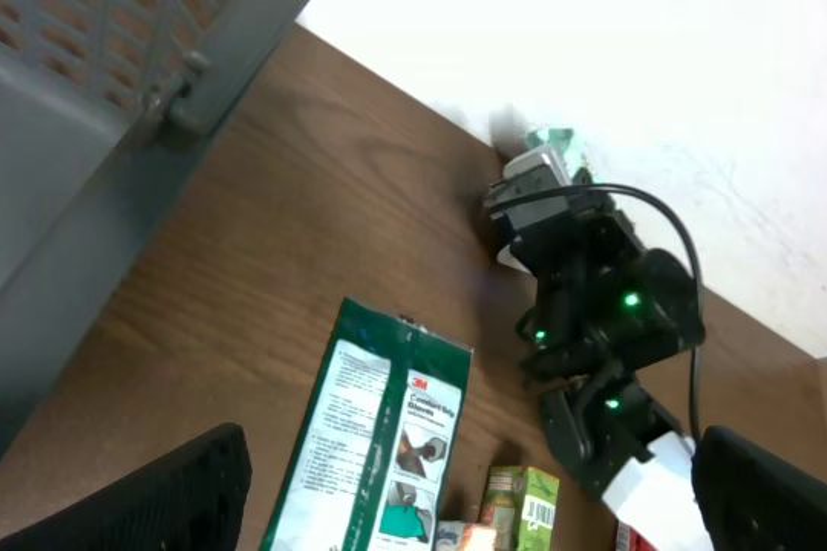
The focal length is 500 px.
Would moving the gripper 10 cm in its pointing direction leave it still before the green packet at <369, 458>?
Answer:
yes
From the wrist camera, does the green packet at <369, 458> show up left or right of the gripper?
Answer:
left
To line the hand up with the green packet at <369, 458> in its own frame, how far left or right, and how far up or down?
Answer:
7.8 cm left, 23.2 cm down
